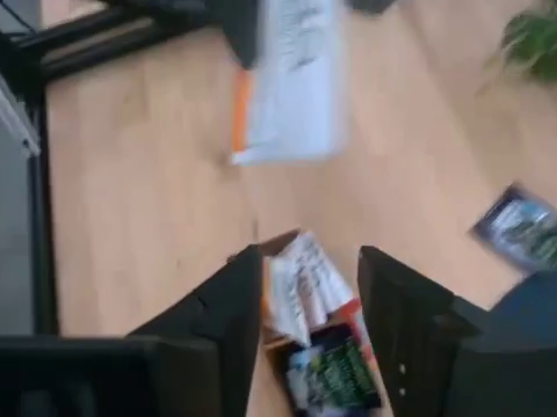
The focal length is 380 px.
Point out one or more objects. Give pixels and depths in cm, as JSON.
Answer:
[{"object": "white packet", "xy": [304, 287], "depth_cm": 31.2}, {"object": "dark packet", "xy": [328, 373], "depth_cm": 29.7}]

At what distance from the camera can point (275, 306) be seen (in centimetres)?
31.3

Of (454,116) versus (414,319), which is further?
(454,116)

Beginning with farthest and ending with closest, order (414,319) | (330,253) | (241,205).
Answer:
(241,205), (330,253), (414,319)

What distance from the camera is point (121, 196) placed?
43.7cm

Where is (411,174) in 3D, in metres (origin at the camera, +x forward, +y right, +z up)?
(0.391, 0.138, 0.036)

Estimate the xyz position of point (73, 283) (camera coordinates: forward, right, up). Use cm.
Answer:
(41.3, -22.8, -8.3)

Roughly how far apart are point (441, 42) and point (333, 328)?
13.71 inches

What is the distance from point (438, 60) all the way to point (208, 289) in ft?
1.447

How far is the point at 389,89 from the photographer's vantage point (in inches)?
16.72

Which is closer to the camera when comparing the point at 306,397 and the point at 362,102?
the point at 306,397

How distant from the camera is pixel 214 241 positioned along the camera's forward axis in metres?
0.402

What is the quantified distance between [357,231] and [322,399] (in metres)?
0.161

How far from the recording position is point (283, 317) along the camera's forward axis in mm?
310

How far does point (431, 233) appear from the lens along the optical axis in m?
0.370

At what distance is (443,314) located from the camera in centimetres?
6.7

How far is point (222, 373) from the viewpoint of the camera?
61 mm

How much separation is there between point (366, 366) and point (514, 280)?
16.8cm
